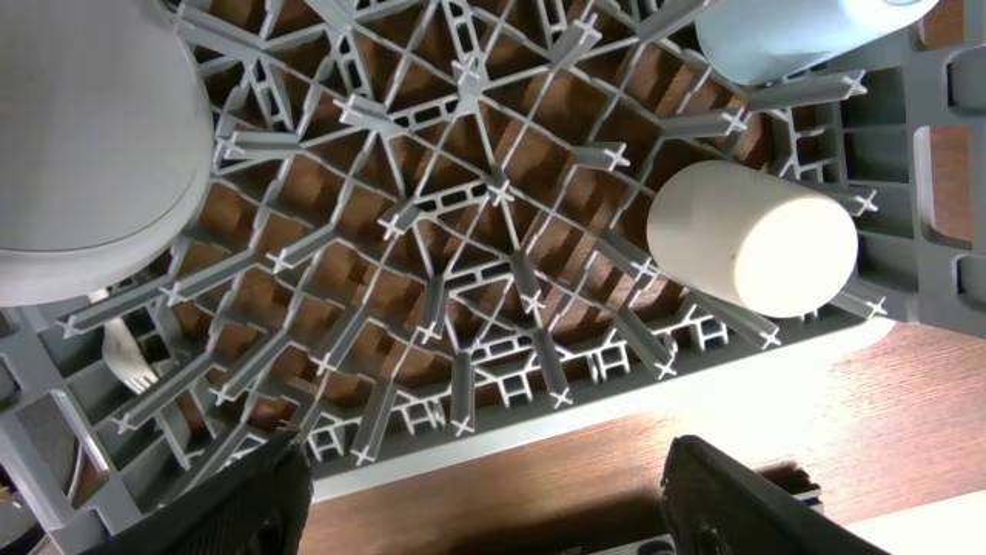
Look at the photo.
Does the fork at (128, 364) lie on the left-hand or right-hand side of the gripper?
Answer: left
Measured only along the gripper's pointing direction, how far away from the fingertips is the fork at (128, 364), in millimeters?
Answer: around 180 mm
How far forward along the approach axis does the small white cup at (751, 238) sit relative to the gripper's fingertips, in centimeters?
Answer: around 13.3 cm
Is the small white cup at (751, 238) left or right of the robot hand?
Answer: right
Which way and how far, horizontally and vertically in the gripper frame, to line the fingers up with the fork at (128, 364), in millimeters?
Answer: left by 222 mm, down by 104 mm
